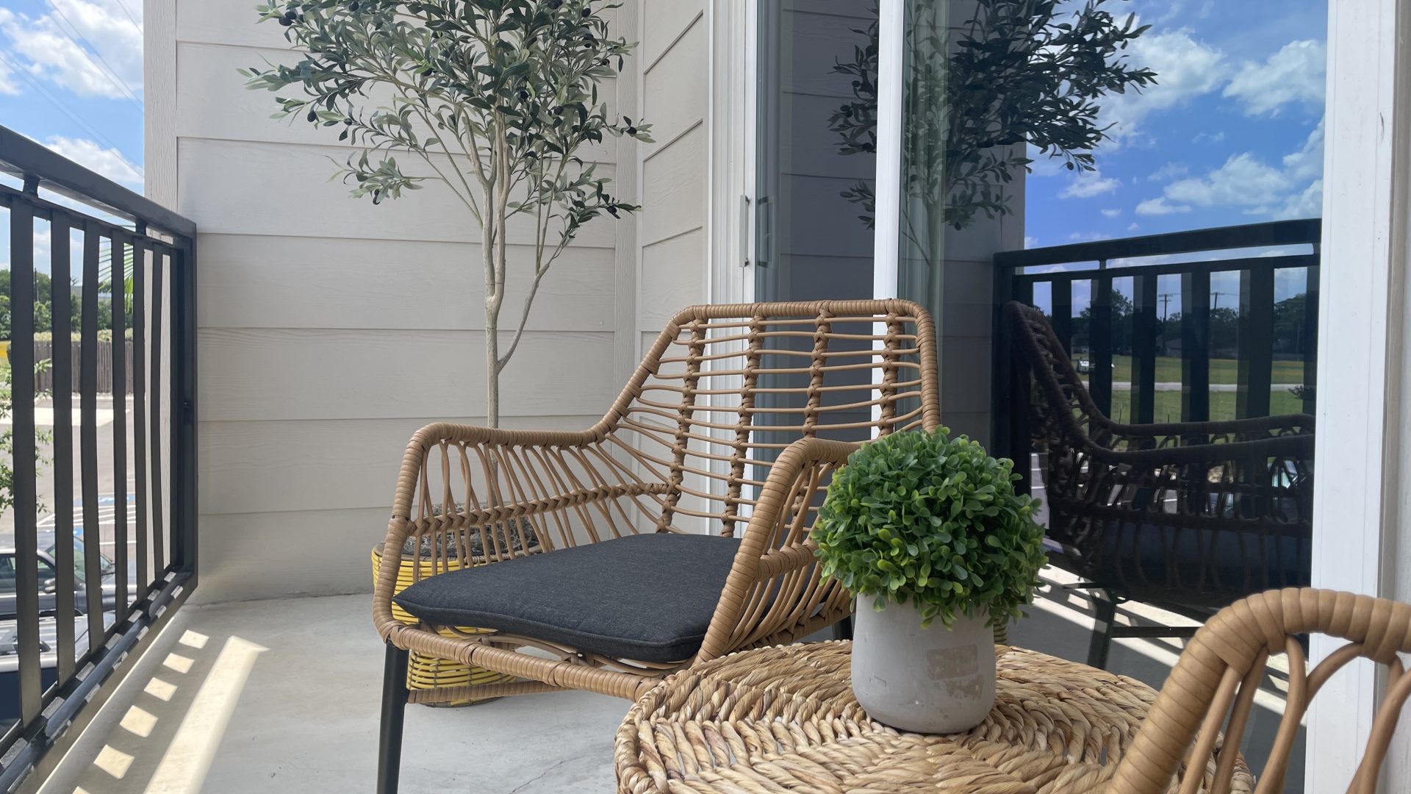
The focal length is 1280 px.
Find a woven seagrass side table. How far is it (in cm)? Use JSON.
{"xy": [863, 755], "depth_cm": 99.8}
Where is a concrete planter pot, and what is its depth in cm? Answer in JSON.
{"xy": [921, 668], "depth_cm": 102.4}
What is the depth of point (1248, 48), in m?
1.167
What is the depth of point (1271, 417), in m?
1.153
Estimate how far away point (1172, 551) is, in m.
1.284
